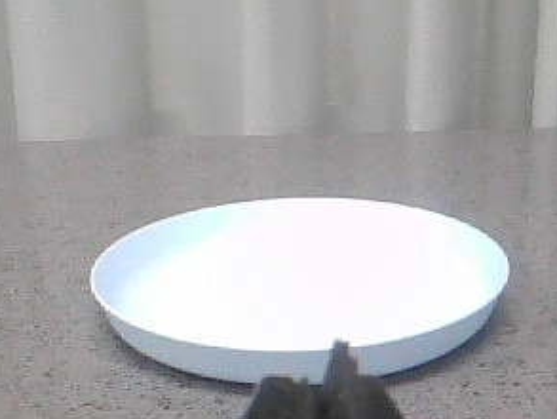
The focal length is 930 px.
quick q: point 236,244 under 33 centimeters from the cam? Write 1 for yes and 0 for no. 0
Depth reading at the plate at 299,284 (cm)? 44.3
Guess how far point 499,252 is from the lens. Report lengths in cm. 41.7
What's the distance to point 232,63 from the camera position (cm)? 73.9
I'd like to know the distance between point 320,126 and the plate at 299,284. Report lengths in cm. 33.3
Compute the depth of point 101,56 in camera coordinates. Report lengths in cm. 73.2
